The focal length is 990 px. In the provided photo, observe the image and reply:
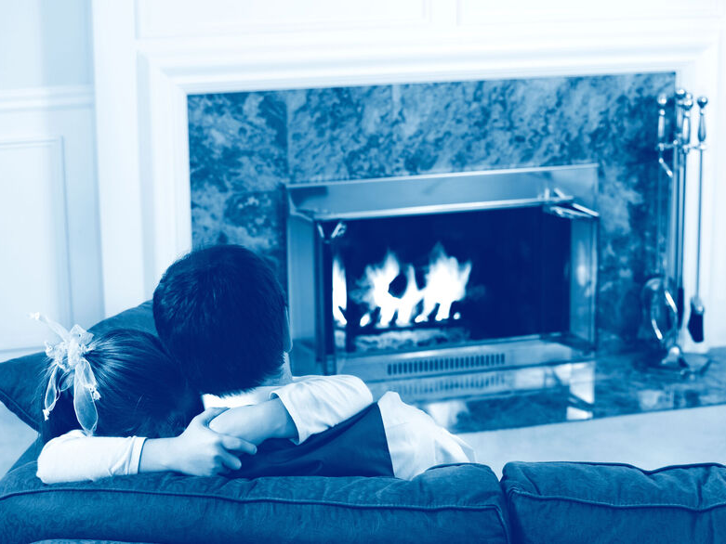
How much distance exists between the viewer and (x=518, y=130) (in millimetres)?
3533

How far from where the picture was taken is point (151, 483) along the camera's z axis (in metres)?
1.28

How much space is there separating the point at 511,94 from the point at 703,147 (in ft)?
2.28

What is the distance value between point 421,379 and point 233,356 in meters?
2.16

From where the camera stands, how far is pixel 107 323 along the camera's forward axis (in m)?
2.32

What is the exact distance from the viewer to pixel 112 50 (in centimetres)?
320

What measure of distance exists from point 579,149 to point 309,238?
1.04 m

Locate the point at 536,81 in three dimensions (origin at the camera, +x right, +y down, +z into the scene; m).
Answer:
(0.62, -0.68, 3.51)

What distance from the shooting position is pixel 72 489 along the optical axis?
1.26m

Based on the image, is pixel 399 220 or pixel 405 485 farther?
pixel 399 220

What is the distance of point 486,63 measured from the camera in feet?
11.2

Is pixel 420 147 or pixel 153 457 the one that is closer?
pixel 153 457

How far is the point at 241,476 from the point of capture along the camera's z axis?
1.33 m

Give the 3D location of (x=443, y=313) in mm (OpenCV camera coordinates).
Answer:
(302, 155, 3696)

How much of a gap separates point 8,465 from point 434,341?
154cm

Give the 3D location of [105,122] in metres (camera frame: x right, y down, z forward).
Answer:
(-0.84, -0.49, 3.24)

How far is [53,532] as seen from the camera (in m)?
1.23

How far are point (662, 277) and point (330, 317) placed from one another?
4.08 feet

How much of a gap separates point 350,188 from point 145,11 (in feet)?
2.93

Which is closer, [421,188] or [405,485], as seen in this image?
[405,485]

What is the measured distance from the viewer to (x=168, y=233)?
3.33 m
